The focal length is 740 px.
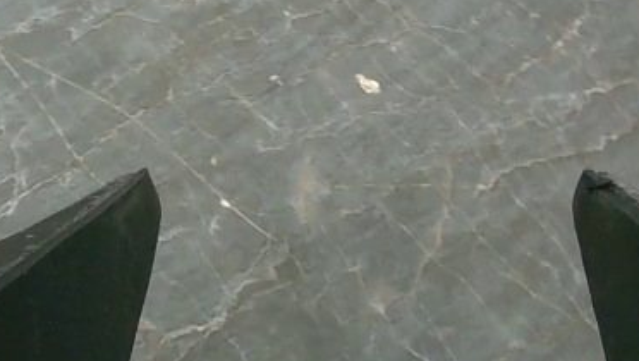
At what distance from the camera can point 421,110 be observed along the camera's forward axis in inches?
10.71

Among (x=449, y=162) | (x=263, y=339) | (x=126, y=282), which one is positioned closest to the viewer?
(x=126, y=282)

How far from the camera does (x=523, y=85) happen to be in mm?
283

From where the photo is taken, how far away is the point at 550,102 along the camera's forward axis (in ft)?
0.918

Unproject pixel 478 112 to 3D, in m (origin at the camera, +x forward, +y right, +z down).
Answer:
(0.274, 0.060, -0.026)

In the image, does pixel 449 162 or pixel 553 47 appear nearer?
pixel 449 162

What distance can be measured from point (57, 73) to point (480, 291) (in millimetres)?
163

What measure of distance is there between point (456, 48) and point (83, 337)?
0.206 metres

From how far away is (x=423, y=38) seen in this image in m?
0.289

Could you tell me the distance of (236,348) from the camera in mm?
225

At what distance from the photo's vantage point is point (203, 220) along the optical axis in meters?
0.243

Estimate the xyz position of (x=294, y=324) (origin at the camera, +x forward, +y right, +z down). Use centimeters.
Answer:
(23.0, -0.7, 4.2)

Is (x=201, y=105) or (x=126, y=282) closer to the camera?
(x=126, y=282)

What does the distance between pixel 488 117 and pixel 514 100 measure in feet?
0.047

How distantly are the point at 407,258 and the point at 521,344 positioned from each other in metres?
0.044

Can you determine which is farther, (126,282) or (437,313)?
(437,313)

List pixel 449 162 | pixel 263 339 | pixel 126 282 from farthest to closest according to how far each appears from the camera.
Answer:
1. pixel 449 162
2. pixel 263 339
3. pixel 126 282

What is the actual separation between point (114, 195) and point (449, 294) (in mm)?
134

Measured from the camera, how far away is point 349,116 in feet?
0.879

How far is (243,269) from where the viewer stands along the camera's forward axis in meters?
0.237

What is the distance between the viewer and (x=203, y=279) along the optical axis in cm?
23.4

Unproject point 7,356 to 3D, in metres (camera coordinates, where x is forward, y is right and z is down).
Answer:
(0.095, -0.038, 0.021)
